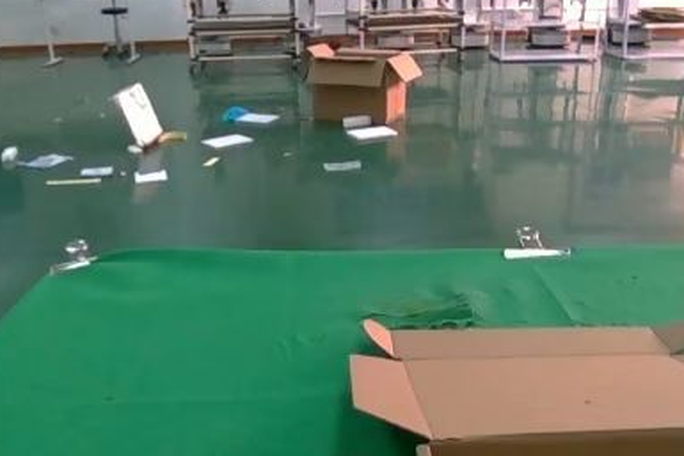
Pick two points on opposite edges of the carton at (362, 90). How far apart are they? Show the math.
Physical span ≈ 37.5 cm
Opposite edges: (360, 114), (366, 51)
Apparent span = √((366 − 360)² + (114 − 51)²) = 63 px
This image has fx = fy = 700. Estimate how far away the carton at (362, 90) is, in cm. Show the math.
Distance = focal length × physical span / apparent span = 700 × 37.5 / 63 = 416.7 cm
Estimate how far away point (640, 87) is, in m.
4.473
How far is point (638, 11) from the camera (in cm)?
519.1
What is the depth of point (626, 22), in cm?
507.1
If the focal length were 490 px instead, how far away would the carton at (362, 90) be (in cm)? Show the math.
Distance = focal length × physical span / apparent span = 490 × 37.5 / 63 = 291.7 cm
